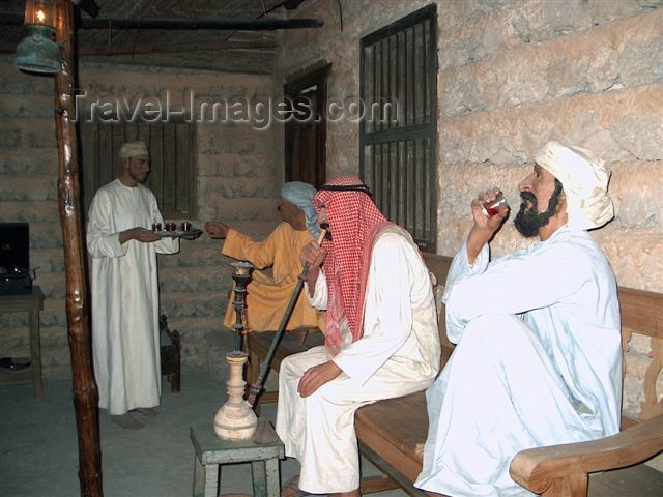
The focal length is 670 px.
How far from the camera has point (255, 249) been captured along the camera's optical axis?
16.8 feet

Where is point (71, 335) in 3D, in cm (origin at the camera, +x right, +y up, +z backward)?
(-124, -42, -318)

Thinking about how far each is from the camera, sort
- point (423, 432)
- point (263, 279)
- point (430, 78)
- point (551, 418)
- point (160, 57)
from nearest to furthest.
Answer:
1. point (551, 418)
2. point (423, 432)
3. point (430, 78)
4. point (263, 279)
5. point (160, 57)

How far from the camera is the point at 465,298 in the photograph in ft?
7.97

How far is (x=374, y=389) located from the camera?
10.1 feet

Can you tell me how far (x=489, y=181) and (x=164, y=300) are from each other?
13.3ft

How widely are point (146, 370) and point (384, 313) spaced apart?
2544 mm

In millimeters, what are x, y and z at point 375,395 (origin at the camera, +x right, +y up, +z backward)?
(204, -679, -3080)

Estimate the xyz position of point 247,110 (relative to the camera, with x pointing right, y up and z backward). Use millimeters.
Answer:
(-860, 1409, -6777)

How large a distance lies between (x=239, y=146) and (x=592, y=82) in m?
4.45

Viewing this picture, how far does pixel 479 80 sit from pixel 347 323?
4.84 feet

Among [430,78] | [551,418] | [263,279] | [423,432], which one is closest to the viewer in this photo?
[551,418]

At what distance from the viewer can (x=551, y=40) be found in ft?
9.98

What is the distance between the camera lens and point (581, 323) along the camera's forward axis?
238 cm

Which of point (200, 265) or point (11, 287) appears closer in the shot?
point (11, 287)

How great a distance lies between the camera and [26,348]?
20.2 ft

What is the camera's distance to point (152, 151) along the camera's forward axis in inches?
258

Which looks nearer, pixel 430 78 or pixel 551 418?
pixel 551 418

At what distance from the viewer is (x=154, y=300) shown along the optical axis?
502 cm

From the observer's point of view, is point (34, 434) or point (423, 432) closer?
point (423, 432)

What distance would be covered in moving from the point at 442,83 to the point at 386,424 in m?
2.05

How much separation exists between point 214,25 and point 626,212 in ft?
12.2

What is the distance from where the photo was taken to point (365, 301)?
318 centimetres
